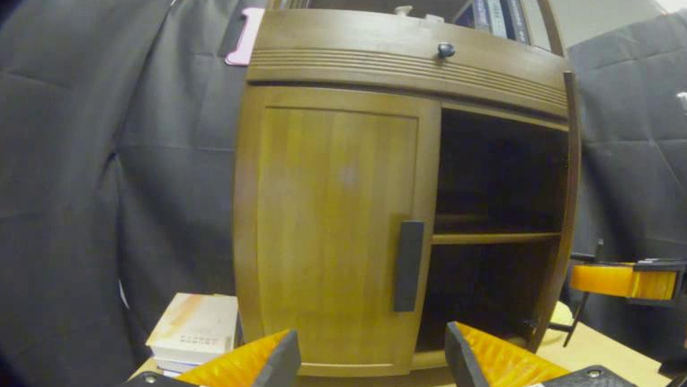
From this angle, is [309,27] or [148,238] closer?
[309,27]

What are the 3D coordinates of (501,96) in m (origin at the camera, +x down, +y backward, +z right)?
(-0.180, -0.392, 0.252)

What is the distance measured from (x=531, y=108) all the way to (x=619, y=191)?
2.741ft

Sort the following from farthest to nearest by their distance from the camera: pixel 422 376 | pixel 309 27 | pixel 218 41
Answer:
pixel 218 41, pixel 422 376, pixel 309 27

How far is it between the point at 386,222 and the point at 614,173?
1.080 m

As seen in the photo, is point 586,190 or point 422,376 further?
point 586,190

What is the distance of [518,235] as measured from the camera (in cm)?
42.6

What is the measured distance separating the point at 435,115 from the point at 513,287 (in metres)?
0.517

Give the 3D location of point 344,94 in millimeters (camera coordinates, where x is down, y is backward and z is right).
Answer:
(-158, -382, 0)

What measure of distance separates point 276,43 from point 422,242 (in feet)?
1.302

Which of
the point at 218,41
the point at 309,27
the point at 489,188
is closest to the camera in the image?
the point at 309,27

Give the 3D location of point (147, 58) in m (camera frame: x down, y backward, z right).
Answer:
(-0.596, -0.822, -0.800)

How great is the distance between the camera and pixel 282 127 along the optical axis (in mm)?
382

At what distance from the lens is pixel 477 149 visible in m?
0.770

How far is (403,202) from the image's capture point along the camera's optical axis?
398mm

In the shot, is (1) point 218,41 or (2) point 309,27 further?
(1) point 218,41

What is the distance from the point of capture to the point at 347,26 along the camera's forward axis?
1.250 feet

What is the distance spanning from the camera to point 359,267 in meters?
0.405

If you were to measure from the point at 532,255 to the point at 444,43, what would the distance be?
516 millimetres

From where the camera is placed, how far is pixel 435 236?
41.9 centimetres

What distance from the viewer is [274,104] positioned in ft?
1.238

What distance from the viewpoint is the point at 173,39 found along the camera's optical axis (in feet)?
2.837

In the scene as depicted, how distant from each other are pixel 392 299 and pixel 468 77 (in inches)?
16.25
